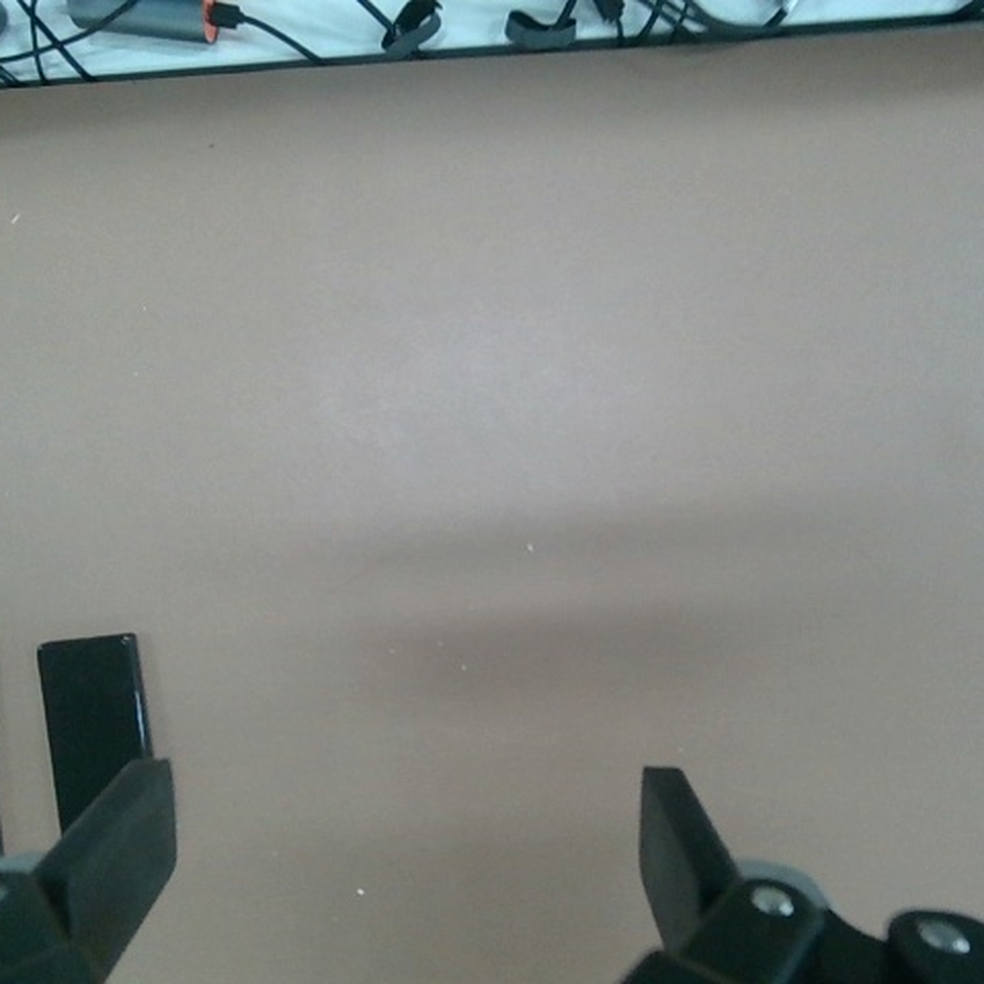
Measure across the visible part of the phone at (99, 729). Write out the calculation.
Physical span ~ 7.3 cm
Endpoints: (50, 736), (145, 723)
Span in the image = sqrt((145 - 50)**2 + (736 - 723)**2) = 96 px
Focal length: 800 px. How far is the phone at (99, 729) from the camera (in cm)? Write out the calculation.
Distance = focal length * physical span / span in the image = 800 * 7.3 / 96 = 60.8 cm
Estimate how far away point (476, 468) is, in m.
0.560
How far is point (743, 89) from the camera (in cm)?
53.6
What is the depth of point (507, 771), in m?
0.572
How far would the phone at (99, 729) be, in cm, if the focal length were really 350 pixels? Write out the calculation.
Distance = focal length * physical span / span in the image = 350 * 7.3 / 96 = 26.6 cm
